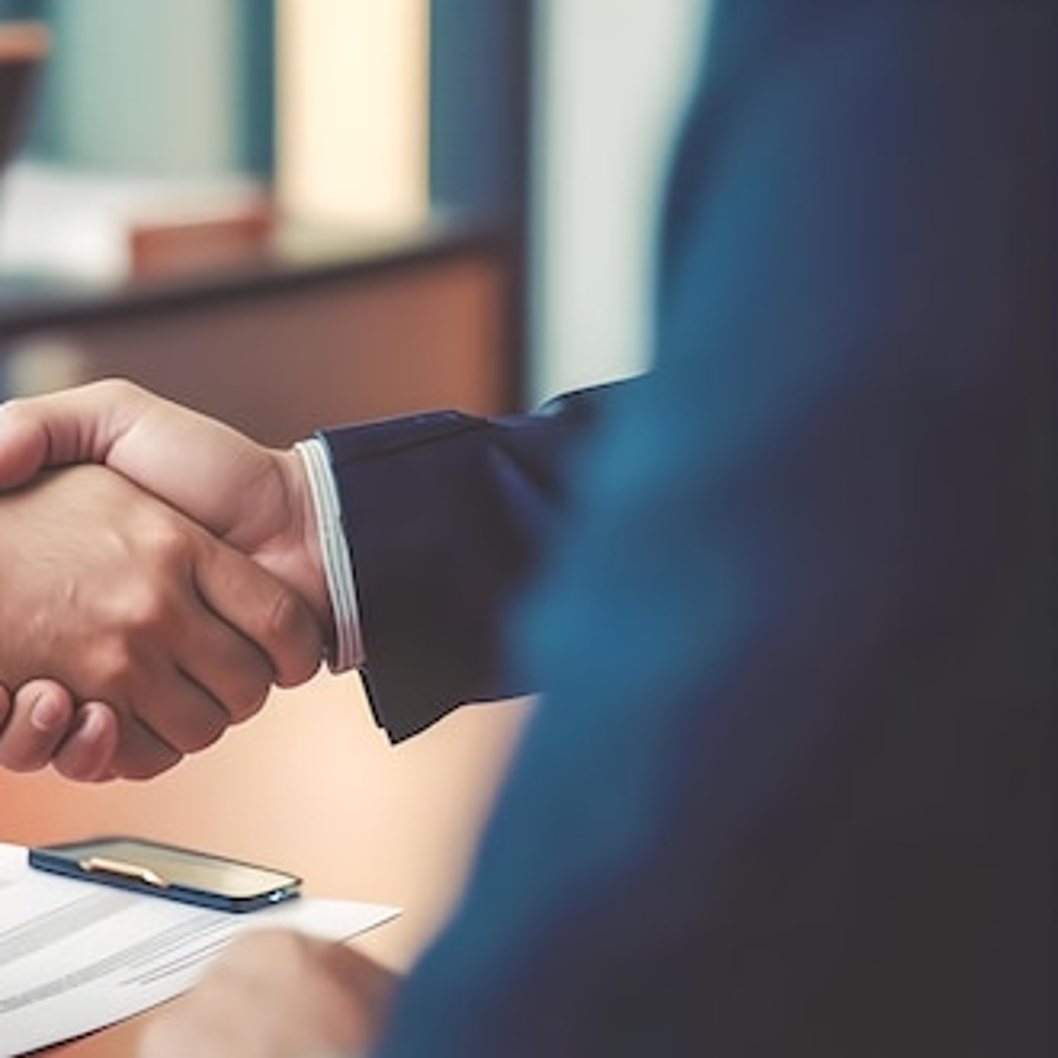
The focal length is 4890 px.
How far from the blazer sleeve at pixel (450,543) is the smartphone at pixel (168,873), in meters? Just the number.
0.19
